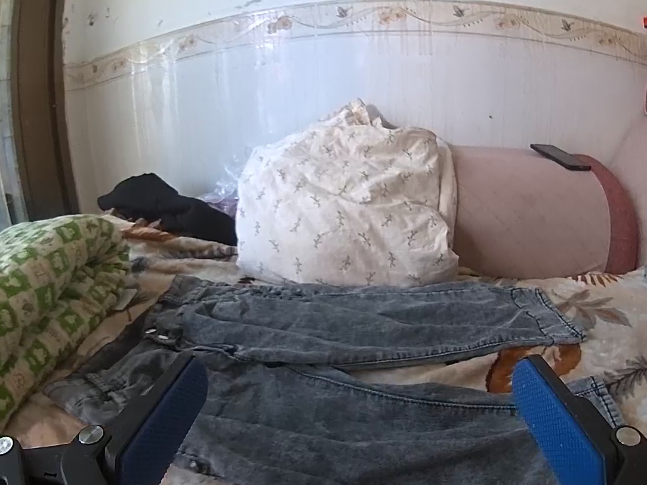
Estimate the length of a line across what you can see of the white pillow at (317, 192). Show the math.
True size ≈ 41.1 cm
Edges: (238, 191), (455, 194)
Apparent size = √((455 − 238)² + (194 − 191)²) = 217 px
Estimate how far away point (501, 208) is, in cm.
65.5
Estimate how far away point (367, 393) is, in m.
0.369
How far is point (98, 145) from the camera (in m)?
1.043
